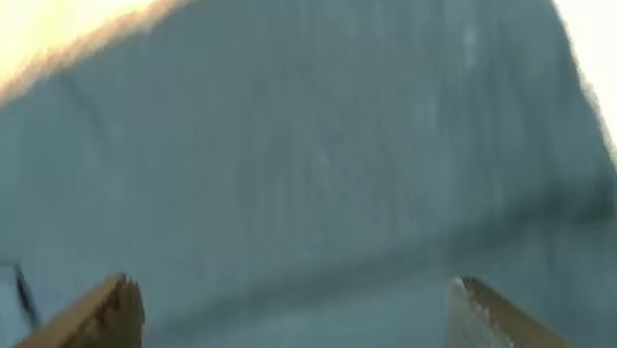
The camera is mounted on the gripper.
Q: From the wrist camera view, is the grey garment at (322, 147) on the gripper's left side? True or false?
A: false
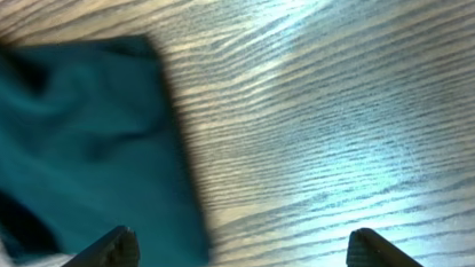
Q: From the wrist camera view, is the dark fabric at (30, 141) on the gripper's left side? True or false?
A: true
